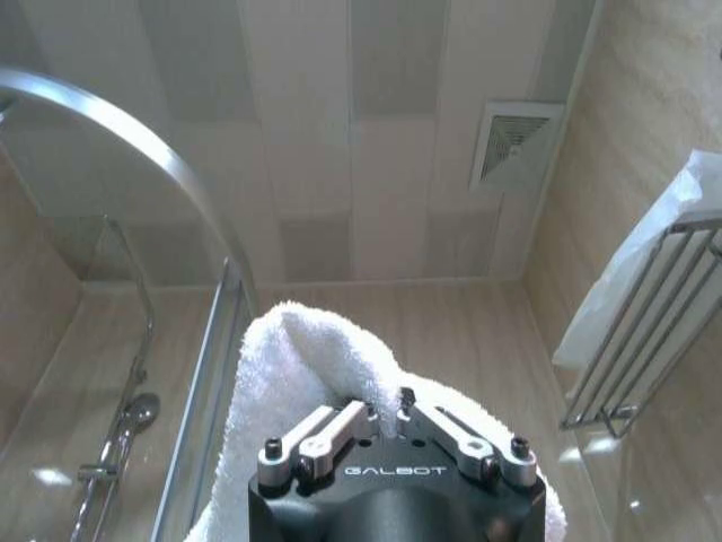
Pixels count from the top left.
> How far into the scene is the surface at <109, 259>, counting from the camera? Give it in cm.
115.6 centimetres.
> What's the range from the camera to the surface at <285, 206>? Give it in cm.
138.2 centimetres.
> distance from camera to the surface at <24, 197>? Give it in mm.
1302 millimetres.
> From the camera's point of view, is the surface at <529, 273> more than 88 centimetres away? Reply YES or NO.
YES.
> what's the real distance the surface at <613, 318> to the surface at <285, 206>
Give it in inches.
41.6 inches.
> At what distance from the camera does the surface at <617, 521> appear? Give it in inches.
42.2 inches.
